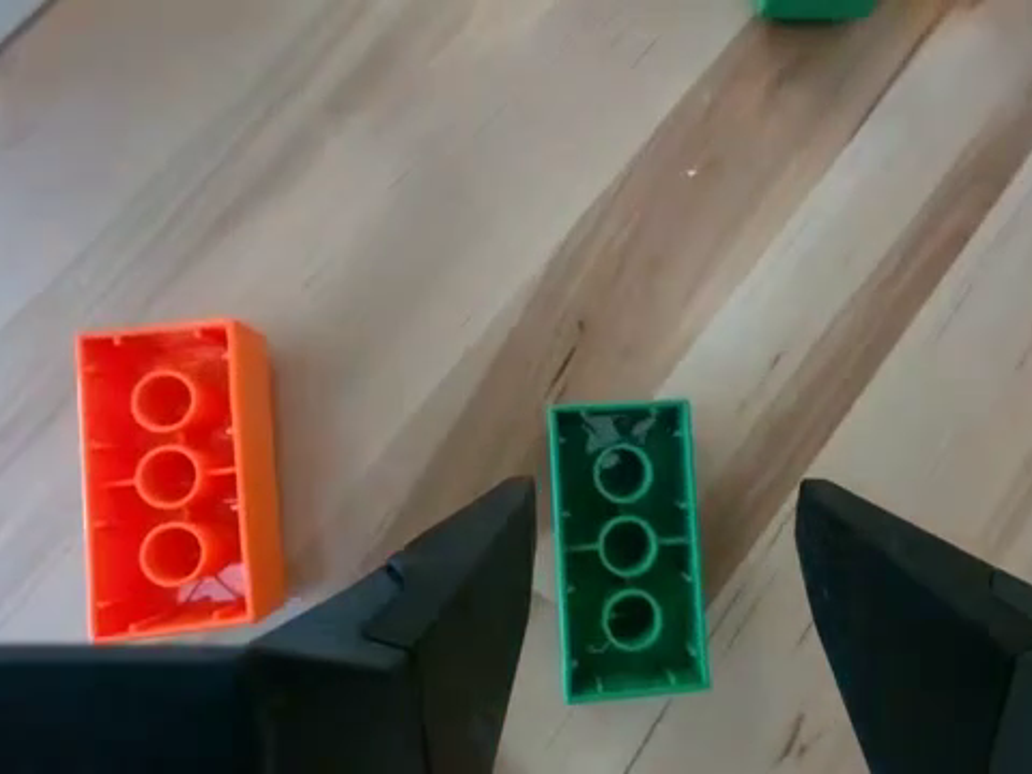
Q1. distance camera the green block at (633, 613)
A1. 15.7 cm

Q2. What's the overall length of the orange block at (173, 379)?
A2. 6.3 cm

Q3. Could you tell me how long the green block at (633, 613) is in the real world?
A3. 6.4 cm

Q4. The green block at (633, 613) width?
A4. 3.1 cm

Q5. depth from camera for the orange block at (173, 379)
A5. 14.8 cm

